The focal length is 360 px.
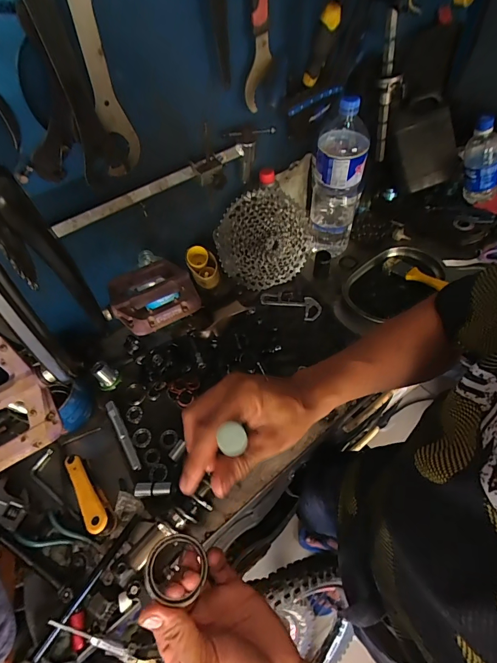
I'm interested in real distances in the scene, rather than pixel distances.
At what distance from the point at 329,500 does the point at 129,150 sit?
2.196ft

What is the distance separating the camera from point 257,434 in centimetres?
30.2

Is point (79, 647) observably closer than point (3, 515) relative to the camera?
Yes

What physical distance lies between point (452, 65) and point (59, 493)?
1134 mm

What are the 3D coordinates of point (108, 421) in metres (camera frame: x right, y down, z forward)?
(-0.243, 0.157, 0.626)

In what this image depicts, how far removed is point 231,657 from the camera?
26.8 centimetres

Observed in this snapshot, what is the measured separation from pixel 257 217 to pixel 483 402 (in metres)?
0.522

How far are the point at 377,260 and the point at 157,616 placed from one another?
708 millimetres

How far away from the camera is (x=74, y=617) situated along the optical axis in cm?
45.9

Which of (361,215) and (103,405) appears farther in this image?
(361,215)

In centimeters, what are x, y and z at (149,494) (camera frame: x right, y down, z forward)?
(-14.8, 24.5, 53.9)

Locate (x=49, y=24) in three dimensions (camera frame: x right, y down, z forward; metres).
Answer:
(-0.207, -0.318, 0.373)

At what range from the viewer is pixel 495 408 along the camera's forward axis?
0.855 feet

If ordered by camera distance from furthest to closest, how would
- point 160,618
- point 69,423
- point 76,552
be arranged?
point 69,423 → point 76,552 → point 160,618

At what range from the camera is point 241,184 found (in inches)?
27.77

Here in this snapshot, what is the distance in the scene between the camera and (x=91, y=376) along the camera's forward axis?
646mm

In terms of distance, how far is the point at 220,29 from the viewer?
1.698 feet

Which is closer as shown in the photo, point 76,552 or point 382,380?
point 382,380

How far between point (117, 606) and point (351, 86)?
3.045 feet

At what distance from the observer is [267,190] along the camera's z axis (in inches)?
27.62

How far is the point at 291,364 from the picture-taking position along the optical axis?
2.162 ft

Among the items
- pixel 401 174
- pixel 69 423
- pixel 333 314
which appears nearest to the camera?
pixel 69 423

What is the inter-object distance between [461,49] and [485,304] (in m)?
0.755
